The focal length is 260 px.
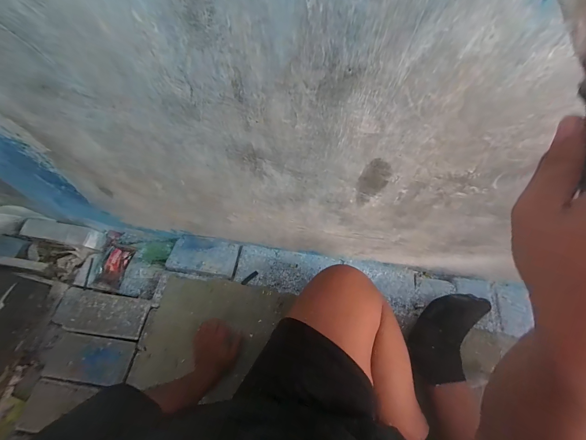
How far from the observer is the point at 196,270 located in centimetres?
77.9

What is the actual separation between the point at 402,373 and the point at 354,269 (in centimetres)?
24.4

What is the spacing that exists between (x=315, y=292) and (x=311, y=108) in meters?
0.40

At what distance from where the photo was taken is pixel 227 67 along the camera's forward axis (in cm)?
31.9

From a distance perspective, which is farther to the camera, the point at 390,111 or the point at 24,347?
the point at 24,347

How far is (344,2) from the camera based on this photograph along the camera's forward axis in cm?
24.4

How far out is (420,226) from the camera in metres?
0.57

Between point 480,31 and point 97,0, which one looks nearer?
point 480,31

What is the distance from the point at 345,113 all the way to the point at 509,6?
0.578ft

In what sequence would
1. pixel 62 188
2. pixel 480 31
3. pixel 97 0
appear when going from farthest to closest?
pixel 62 188, pixel 97 0, pixel 480 31

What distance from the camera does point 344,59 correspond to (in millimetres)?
289

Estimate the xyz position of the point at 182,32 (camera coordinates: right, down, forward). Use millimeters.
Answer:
(-125, -212, 293)

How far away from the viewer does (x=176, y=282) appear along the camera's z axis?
2.488 ft

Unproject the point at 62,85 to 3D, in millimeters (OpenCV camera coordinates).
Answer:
(-346, -201, 388)

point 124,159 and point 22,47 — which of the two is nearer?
point 22,47

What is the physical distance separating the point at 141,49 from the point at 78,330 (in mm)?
744

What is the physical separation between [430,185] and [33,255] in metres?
1.18

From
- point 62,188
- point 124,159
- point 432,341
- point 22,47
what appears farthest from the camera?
point 62,188

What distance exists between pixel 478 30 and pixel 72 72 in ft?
1.64

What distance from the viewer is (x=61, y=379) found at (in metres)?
0.65

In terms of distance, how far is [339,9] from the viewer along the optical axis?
9.80 inches

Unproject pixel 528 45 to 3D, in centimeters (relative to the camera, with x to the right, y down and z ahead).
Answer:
(22.6, -16.7, 24.8)

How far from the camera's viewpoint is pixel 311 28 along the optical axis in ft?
0.88
